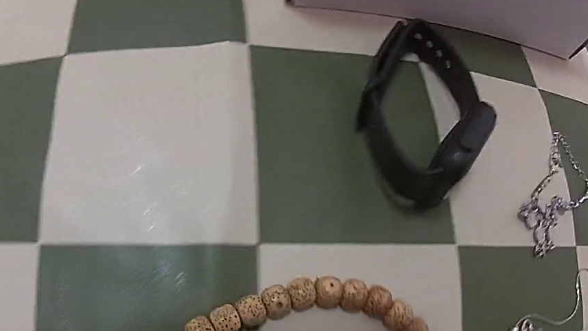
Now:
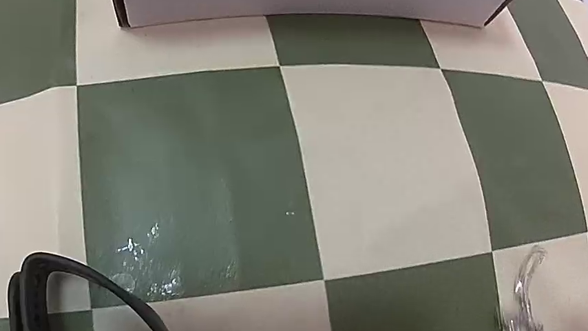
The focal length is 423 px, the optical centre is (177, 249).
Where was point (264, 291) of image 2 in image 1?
[409, 248]
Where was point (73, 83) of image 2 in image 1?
[245, 41]
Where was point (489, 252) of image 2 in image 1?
[574, 246]
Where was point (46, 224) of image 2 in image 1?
[217, 162]
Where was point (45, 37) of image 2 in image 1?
out of view
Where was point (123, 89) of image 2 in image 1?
[289, 56]
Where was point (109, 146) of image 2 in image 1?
[278, 101]
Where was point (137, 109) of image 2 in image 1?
[303, 75]
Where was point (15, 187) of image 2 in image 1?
[184, 123]
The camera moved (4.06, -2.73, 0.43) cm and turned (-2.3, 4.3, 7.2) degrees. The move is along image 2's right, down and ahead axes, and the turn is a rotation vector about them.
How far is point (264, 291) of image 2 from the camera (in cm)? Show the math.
Match in image 1: (409, 248)
Lens distortion: too large to triangulate
Depth by eye ~ 12.7 cm
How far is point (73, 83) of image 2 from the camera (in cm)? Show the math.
Match in image 1: (245, 41)
Lens distortion: too large to triangulate
Depth by eye ~ 14.0 cm
